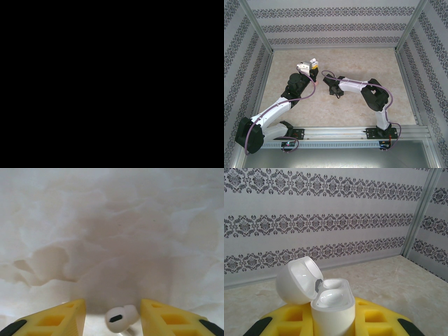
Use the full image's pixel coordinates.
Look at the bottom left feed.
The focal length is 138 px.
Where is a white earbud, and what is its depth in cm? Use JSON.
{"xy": [119, 319], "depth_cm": 8.7}
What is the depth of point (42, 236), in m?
0.09
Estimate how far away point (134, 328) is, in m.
0.10
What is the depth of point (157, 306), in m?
0.08
